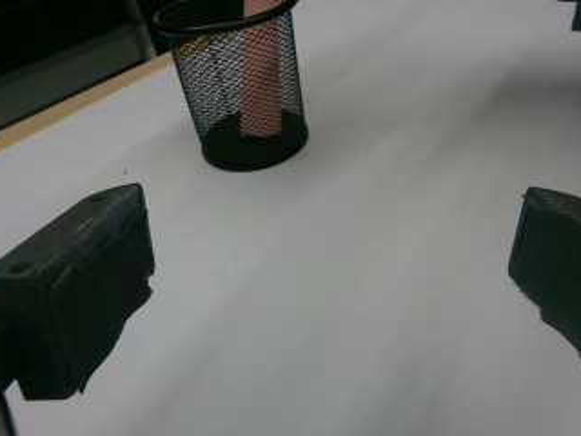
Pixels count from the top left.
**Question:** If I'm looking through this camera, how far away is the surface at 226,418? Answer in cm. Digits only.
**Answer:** 15.3

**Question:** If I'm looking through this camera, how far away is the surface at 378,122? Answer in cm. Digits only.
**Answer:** 30.7

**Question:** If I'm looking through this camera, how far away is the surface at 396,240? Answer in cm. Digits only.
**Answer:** 21.0

